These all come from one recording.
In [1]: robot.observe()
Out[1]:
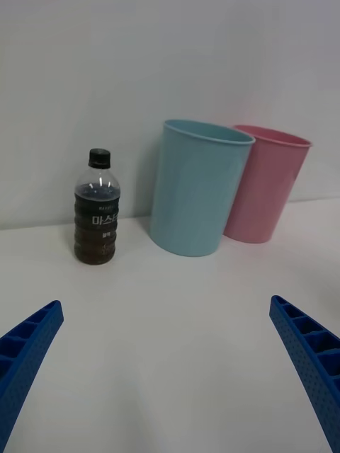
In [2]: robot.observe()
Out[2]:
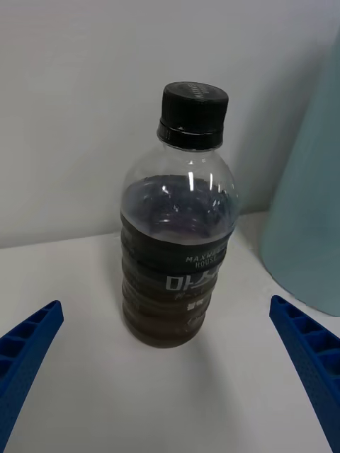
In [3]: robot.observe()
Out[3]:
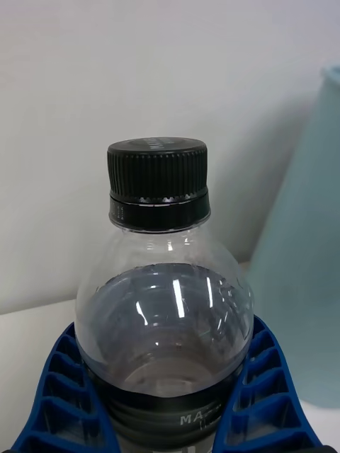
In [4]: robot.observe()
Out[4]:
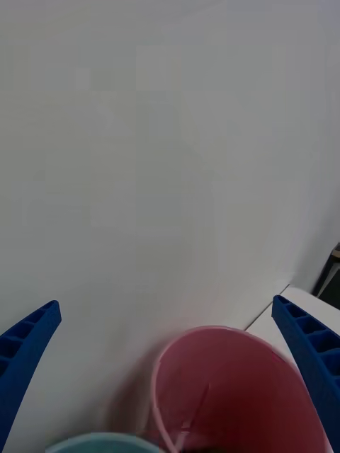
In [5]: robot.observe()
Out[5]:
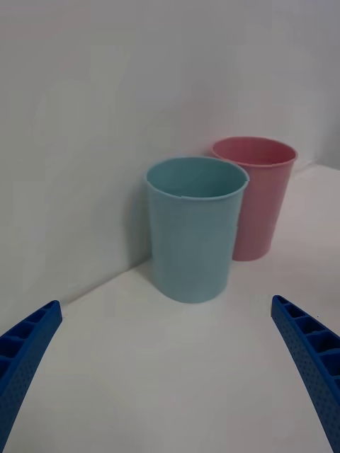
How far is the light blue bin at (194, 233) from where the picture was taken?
Approximately 0.418 m.
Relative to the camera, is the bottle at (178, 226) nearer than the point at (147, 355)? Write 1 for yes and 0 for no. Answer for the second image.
1
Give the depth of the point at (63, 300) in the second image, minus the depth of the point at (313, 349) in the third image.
0.054 m.
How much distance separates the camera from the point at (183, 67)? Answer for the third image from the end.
Approximately 0.185 m.
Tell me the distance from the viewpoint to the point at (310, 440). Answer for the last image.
Approximately 0.321 m.
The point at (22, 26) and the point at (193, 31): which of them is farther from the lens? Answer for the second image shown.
The point at (193, 31).
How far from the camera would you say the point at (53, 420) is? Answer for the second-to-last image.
Approximately 0.232 m.
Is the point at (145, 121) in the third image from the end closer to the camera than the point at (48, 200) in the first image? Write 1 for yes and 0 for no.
1
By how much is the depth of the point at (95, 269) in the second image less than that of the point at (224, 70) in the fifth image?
0.252 m.
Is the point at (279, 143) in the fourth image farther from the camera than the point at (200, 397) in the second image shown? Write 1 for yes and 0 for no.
1
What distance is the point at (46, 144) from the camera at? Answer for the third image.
Approximately 0.187 m.
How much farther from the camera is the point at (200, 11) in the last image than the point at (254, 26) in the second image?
0.212 m.
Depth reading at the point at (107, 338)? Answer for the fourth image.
Approximately 0.238 m.
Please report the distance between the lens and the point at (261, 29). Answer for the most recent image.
Approximately 0.549 m.
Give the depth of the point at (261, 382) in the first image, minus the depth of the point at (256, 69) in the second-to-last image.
0.070 m.
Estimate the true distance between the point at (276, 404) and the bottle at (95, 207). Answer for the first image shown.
Approximately 0.328 m.
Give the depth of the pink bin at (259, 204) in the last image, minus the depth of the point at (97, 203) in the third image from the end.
0.291 m.
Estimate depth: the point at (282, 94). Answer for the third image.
Approximately 0.222 m.
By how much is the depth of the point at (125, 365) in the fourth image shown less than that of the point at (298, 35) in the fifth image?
0.355 m.
